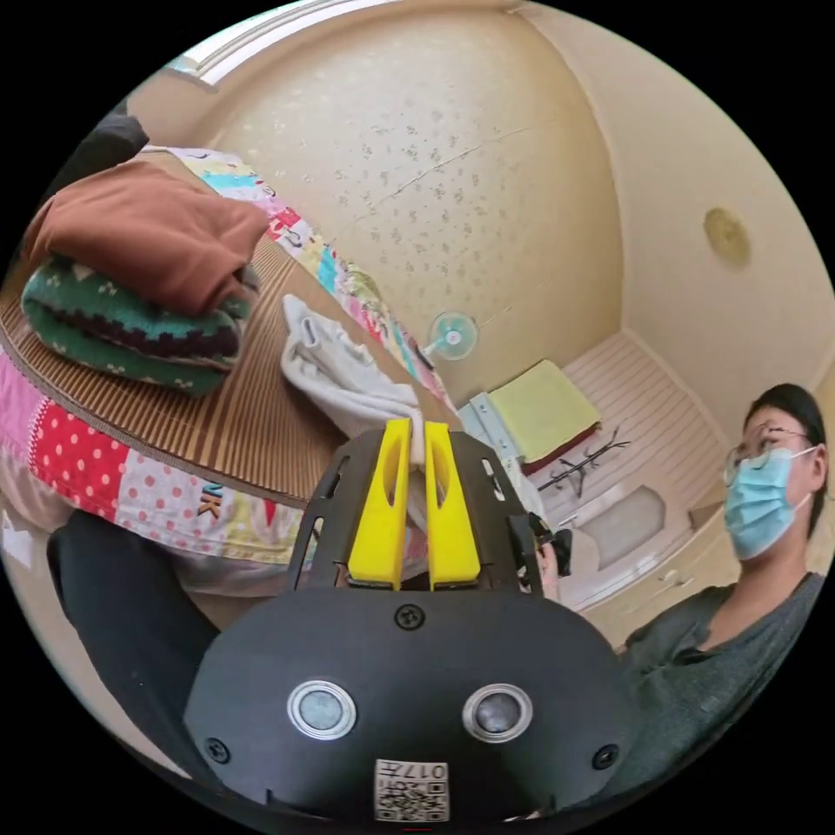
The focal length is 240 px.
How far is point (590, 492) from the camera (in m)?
2.20
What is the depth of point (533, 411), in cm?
260.8
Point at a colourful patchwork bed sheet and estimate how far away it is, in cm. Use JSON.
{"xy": [265, 531], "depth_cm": 24.1}
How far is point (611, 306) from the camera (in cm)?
231.7
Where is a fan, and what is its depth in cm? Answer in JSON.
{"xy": [453, 335], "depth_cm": 183.7}
